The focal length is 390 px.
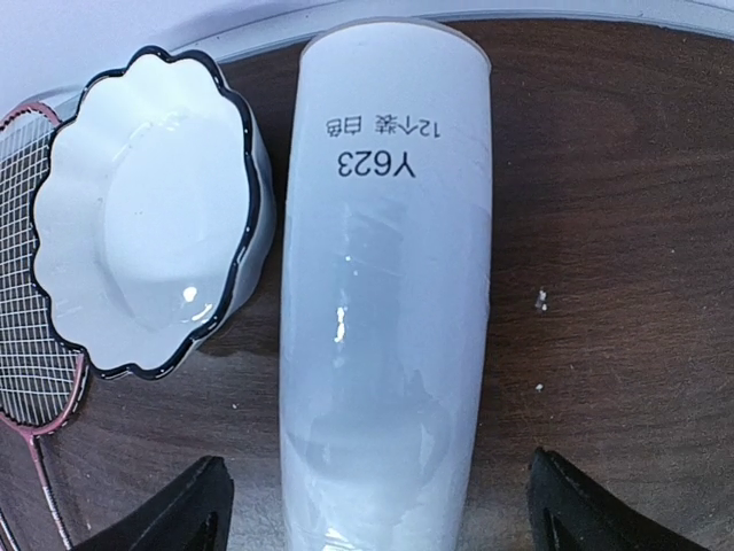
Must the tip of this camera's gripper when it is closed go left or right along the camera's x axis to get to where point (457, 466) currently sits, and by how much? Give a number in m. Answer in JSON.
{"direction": "right", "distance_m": 0.023}

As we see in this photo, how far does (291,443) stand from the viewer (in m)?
0.105

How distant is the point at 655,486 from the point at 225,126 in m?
0.264

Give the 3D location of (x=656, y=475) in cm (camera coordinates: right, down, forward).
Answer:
(13.7, 9.7, 13.4)

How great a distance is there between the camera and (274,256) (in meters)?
0.167

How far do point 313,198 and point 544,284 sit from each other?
10.0cm

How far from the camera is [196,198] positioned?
16.2cm

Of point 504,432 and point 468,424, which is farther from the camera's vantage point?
point 504,432

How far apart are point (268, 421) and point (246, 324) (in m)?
0.046

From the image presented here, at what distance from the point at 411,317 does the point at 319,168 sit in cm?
4.6

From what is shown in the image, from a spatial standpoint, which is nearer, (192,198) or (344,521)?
(344,521)

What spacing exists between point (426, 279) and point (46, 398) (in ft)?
0.873

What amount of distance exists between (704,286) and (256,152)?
199 mm

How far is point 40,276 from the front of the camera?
0.474ft

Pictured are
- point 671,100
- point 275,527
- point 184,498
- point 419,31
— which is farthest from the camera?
point 275,527

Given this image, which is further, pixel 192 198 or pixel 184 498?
pixel 192 198

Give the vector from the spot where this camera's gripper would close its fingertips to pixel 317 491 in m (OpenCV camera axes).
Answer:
(-0.018, 0.008, 0.007)

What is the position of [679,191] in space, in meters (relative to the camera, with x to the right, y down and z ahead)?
(0.140, -0.038, 0.137)

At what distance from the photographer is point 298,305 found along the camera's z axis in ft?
0.344

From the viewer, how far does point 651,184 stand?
13.9cm

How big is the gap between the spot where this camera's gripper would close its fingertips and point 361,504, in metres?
0.010

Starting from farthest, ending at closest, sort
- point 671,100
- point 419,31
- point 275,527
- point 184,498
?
point 275,527
point 671,100
point 419,31
point 184,498

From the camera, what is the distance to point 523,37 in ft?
0.494

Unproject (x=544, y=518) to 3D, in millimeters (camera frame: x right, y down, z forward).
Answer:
(46, 65, 82)

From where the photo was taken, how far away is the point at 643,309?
0.139 metres

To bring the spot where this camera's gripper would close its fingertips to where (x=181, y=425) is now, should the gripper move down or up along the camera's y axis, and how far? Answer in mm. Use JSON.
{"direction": "down", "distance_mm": 24}

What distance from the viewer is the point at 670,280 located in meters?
0.137
